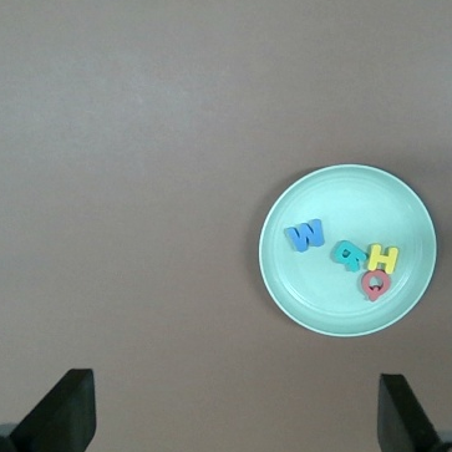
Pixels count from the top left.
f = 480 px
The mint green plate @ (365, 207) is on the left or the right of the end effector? Right
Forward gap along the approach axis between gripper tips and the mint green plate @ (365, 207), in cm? About 39.8 cm
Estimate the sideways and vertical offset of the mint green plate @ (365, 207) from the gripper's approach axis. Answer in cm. 12.2 cm to the right, 3.7 cm up
